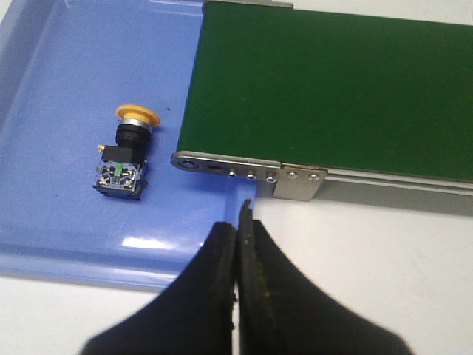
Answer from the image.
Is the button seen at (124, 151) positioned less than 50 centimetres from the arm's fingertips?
yes
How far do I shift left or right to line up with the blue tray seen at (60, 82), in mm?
166 millimetres to the left to line up with the blue tray seen at (60, 82).
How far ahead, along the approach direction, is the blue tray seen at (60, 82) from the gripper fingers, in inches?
10.4 inches ahead.
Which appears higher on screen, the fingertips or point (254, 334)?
In the image, the fingertips appear higher than point (254, 334).
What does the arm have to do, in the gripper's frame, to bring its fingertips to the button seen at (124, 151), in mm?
In the gripper's frame, the offset from the fingertips to the button seen at (124, 151) is 89 millimetres to the left, 24 millimetres down and 185 millimetres forward.
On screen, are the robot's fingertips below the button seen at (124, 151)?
Yes.
